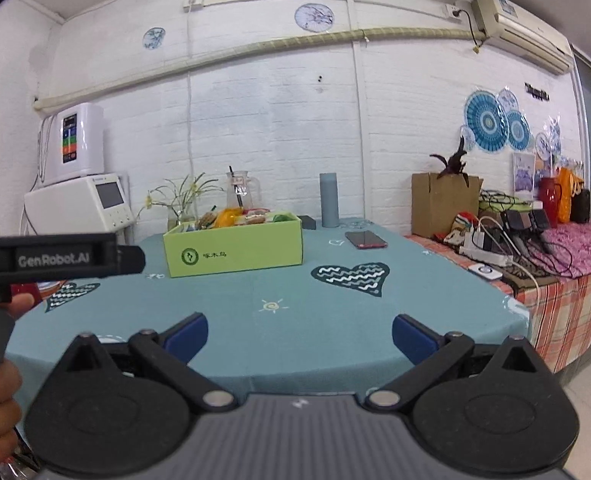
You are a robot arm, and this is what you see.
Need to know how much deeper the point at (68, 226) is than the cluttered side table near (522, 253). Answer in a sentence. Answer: The point at (68, 226) sits deeper in the scene than the cluttered side table near (522, 253), by 114 mm.
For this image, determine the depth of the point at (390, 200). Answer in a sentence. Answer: The range from the camera to the point at (390, 200) is 1138 mm.
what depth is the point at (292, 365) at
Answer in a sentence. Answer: Relative to the camera, the point at (292, 365) sits at a depth of 272 mm.
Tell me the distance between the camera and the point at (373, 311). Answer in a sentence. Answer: Relative to the camera, the point at (373, 311) sits at a depth of 370 mm.
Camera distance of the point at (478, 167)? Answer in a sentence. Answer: Measured from the camera, the point at (478, 167) is 1130 mm away.
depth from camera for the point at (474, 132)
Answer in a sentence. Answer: The camera depth at the point at (474, 132) is 1091 mm.
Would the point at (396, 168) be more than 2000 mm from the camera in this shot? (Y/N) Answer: N
